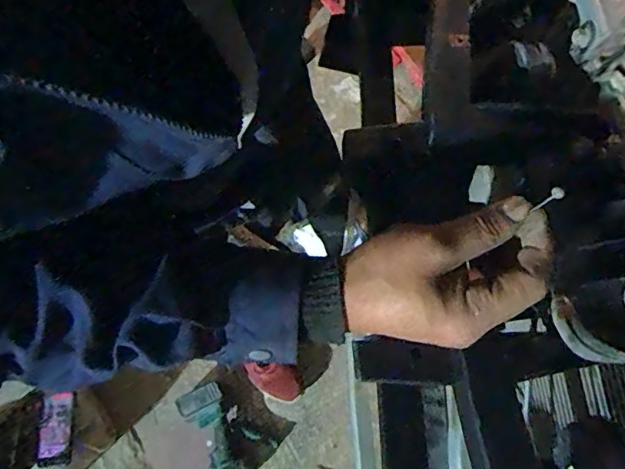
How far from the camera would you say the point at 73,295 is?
31.8cm

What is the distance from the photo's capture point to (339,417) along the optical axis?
1250mm

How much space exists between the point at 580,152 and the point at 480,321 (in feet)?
0.64

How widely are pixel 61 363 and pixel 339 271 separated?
0.578ft

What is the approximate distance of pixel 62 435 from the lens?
3.502 ft

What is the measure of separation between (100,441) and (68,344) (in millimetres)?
909

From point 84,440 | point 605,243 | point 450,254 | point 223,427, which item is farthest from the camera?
point 223,427

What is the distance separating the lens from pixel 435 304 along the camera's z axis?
0.31m

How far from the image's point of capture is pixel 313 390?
1265mm

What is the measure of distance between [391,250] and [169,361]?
5.92 inches

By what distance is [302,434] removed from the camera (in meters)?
1.23

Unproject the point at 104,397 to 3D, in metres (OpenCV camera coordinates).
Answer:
(-0.449, 0.357, 1.170)

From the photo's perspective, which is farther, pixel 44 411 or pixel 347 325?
pixel 44 411

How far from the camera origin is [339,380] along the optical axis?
1.30m

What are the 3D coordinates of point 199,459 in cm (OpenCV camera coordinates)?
(-25.1, 50.8, 118.5)

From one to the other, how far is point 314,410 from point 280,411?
0.267ft

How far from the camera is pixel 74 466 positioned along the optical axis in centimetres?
105.3

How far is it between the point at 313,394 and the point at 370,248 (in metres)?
1.00

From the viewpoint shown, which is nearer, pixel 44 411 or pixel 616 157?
pixel 616 157

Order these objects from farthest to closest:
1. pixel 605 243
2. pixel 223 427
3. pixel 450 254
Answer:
1. pixel 223 427
2. pixel 605 243
3. pixel 450 254

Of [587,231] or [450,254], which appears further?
[587,231]

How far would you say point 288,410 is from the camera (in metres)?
1.24

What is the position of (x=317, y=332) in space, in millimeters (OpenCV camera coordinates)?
(4, 63, 332)
